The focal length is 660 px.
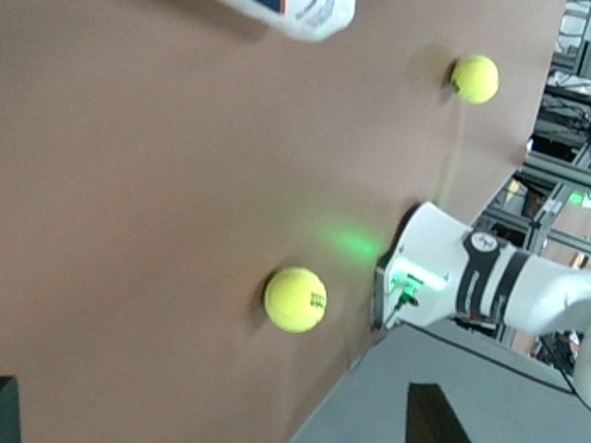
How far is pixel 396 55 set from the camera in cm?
77.5

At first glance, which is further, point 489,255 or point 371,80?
point 489,255

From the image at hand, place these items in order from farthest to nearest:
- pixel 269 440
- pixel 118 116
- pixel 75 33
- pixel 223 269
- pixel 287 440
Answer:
pixel 287 440
pixel 269 440
pixel 223 269
pixel 118 116
pixel 75 33

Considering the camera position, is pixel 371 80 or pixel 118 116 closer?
pixel 118 116

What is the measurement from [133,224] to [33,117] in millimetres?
135

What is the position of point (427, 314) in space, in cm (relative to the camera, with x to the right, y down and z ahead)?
(20.0, 14.2, 104.1)

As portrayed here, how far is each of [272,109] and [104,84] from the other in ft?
0.681

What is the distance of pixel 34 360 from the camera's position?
1.502ft

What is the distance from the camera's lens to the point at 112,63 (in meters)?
0.412

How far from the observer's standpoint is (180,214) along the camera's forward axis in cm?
53.7

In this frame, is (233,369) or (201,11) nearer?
(201,11)

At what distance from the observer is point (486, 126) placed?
1.230 metres

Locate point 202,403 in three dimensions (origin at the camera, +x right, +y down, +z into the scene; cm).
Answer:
(-9.7, 18.8, 69.5)

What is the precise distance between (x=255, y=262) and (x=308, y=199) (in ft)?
0.315

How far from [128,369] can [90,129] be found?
0.230 m

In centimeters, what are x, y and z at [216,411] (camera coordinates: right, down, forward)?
(-8.7, 20.6, 73.0)

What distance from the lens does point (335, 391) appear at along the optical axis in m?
1.055

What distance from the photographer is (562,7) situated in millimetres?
1398

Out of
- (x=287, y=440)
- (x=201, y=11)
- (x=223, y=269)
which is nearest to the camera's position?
(x=201, y=11)

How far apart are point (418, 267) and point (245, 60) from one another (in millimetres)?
557

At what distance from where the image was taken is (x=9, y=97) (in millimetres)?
357

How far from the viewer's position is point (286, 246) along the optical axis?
2.361ft

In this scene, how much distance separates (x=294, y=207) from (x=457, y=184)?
1.912ft
